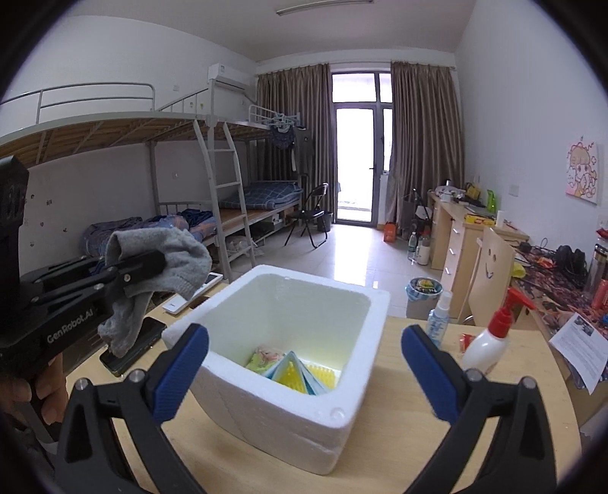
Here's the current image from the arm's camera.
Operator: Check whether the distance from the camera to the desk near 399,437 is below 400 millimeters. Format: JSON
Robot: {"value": true}
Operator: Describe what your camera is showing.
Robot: A gripper's open jaws face a white foam box on a pale wooden table, with another gripper holding a grey cloth on the left and a dorm-like room with bunk beds and desks behind.
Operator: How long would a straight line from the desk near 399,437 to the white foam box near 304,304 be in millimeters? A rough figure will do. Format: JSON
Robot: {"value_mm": 222}
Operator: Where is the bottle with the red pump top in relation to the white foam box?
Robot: The bottle with the red pump top is on the table to the right of the white foam box.
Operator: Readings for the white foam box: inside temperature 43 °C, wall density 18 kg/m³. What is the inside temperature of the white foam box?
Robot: The inside temperature of the white foam box is 43 °C.
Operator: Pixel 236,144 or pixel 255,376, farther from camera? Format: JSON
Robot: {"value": "pixel 236,144"}
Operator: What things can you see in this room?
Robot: I can see a white foam box, a grey cloth, bottles, desks, bunk beds, a ladder, curtains, a chair and an air conditioner.
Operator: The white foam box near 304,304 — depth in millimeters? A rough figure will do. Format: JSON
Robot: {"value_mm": 288}
